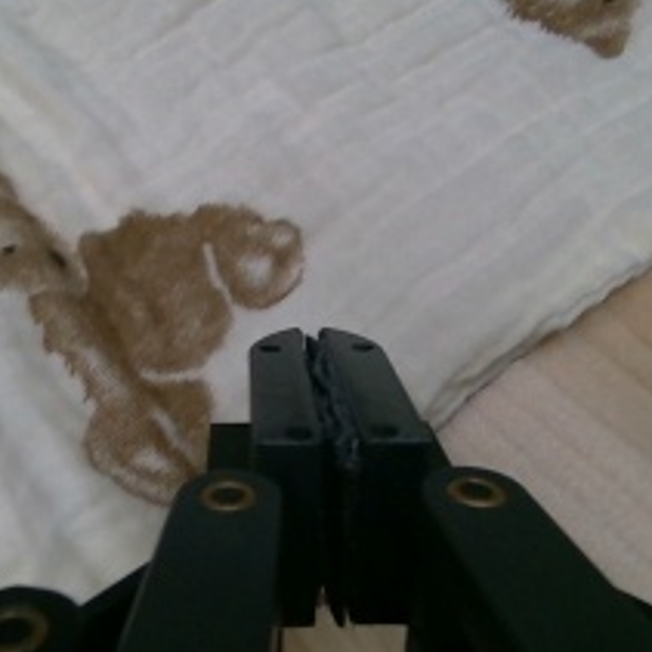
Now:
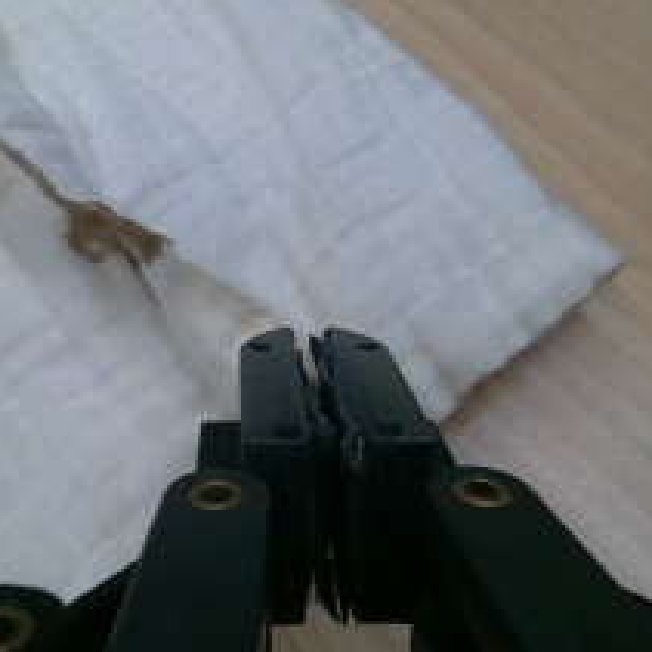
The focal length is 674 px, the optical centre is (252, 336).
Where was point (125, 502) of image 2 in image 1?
hidden
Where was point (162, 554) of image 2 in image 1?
on the gripper
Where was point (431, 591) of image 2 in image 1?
on the gripper
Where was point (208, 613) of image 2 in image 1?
on the gripper
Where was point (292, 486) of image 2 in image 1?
on the gripper
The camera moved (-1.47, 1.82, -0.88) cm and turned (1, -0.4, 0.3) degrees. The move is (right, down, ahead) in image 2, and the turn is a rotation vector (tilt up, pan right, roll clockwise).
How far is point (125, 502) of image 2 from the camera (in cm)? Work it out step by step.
Same point in image 1: hidden, so can't triangulate
Depth ≈ 10.5 cm
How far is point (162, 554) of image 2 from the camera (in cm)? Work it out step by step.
Same point in image 1: it moves with the camera, so can't triangulate
Depth ≈ 6.0 cm
